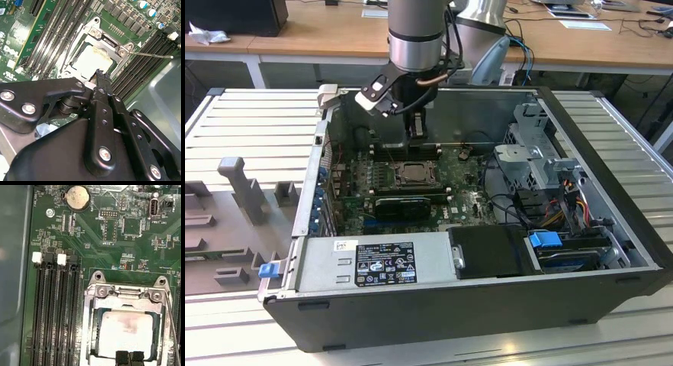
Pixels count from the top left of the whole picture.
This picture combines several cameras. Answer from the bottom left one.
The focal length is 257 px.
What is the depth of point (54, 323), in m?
0.222
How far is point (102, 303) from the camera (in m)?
0.215
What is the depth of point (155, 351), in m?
0.217
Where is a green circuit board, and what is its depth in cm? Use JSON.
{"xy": [123, 227], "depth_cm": 22.3}
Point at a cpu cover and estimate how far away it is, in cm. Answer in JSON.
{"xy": [123, 292], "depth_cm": 21.6}
